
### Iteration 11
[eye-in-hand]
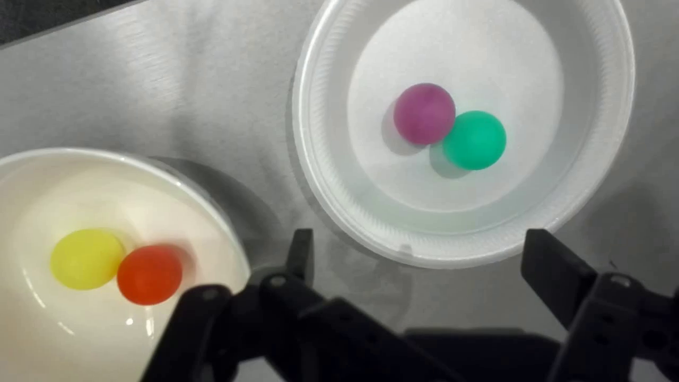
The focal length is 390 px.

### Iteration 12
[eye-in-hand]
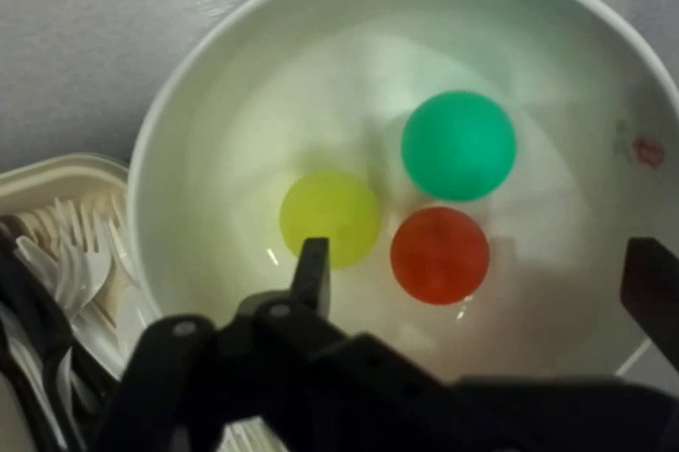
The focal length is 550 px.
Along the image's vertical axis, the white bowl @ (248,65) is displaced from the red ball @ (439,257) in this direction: up.
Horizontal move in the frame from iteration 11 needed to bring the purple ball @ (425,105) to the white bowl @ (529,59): right.
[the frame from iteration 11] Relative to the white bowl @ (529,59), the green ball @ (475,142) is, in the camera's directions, 44 millimetres left, 60 millimetres down and 18 millimetres back.
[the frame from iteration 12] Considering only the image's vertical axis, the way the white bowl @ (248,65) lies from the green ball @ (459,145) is up.
